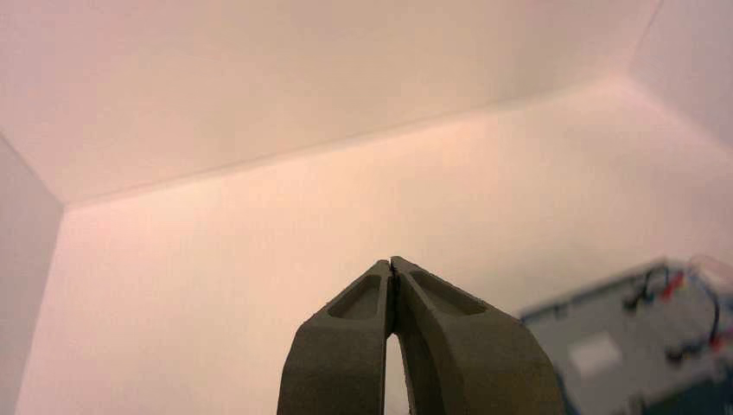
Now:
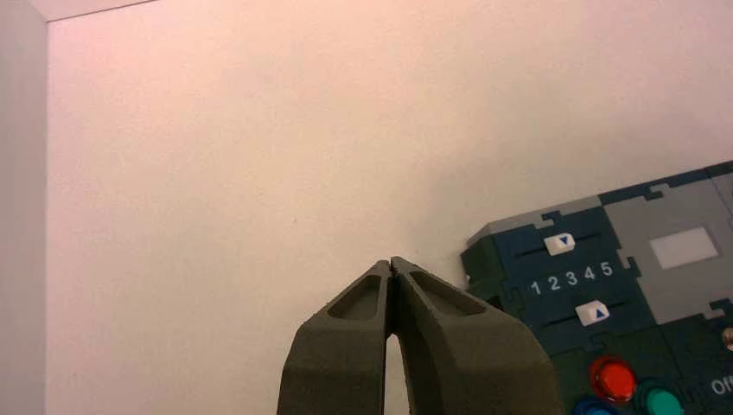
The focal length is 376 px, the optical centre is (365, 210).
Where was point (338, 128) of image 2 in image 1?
[305, 276]
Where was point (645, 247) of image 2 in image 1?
[566, 359]
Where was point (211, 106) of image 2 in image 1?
[196, 264]
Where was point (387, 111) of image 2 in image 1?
[347, 259]
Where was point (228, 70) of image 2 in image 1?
[213, 234]
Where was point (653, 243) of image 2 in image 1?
[572, 355]
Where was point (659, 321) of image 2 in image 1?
out of view
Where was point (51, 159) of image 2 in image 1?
[42, 319]
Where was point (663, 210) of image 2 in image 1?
[573, 324]
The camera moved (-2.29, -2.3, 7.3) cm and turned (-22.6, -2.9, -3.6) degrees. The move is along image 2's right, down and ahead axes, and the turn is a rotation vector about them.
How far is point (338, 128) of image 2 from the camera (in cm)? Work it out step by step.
Match in image 1: (305, 276)
Lens distortion: small
Without the rotation = (305, 276) rotated by (22.6, 2.9, 3.6) degrees = (325, 122)
Parallax in x = 325 − 338 = -13 px
Pixels from centre = 325 − 365 = -40 px
Depth = (focal length × move right − pixels from centre × move ahead) ÷ parallax = (376 × (-2.29) − (-40) × 7.3) ÷ (-13) = (-861.04 − (-292)) ÷ (-13) = -569.04 ÷ (-13) = 43.8 cm
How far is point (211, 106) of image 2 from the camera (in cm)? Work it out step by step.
Match in image 1: (196, 264)
Lens distortion: small
Without the rotation = (196, 264) rotated by (22.6, 2.9, 3.6) degrees = (216, 103)
Parallax in x = 216 − 211 = 5 px, too small to triangulate
Depth by eye ≈ 44.7 cm
